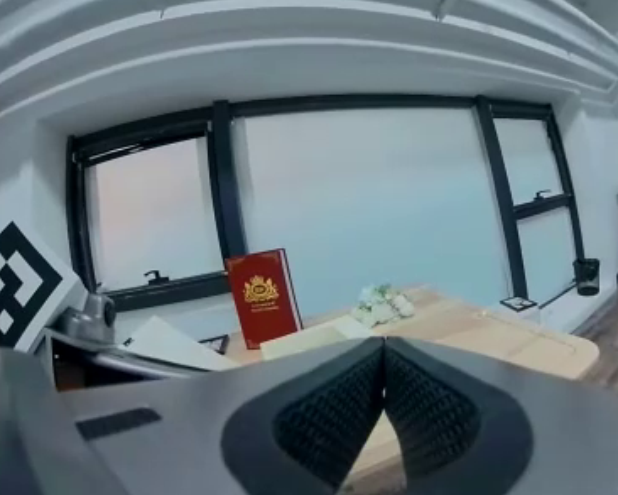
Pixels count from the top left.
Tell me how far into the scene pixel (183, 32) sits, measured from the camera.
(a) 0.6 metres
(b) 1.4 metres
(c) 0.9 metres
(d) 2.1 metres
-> (c)
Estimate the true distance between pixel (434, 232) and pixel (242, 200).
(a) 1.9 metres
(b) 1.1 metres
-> (b)
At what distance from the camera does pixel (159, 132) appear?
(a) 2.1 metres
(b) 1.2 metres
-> (b)
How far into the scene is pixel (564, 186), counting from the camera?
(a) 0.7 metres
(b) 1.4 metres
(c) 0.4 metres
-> (b)
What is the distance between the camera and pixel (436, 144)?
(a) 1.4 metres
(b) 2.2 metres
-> (a)
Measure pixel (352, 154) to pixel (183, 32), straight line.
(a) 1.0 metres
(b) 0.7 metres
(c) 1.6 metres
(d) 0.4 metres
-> (a)
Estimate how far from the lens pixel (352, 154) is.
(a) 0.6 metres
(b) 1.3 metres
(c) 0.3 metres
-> (b)
